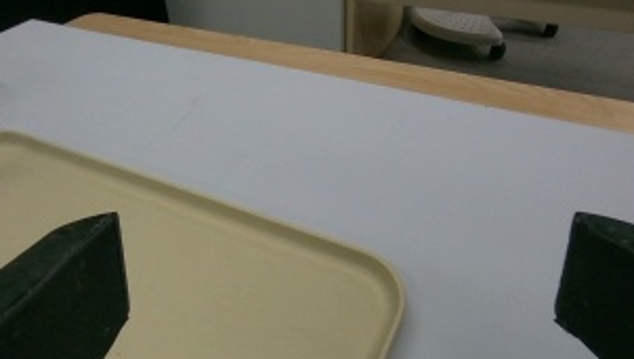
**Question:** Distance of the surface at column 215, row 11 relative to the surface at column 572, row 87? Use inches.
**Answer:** 49.4 in

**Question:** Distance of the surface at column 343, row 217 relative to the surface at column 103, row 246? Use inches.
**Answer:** 9.2 in

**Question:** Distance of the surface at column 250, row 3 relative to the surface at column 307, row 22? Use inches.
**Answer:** 8.2 in

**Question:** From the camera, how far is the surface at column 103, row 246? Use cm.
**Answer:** 7.7 cm

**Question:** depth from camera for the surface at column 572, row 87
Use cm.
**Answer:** 158.4 cm

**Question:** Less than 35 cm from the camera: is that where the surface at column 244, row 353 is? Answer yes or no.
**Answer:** Yes

